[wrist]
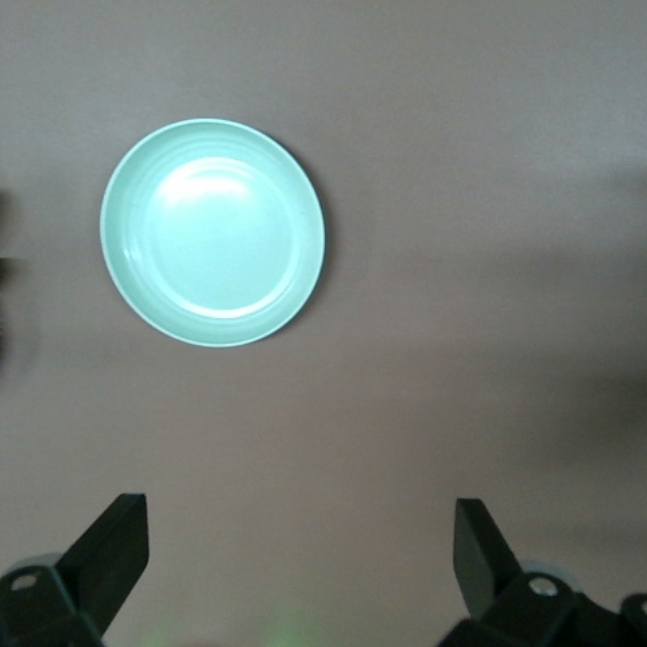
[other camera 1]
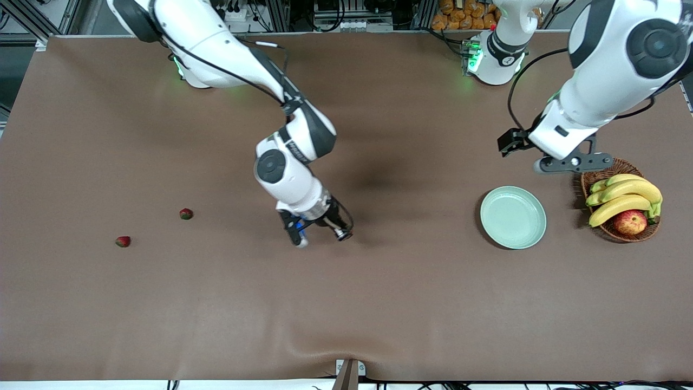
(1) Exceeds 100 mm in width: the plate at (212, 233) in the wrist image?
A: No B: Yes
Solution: B: Yes
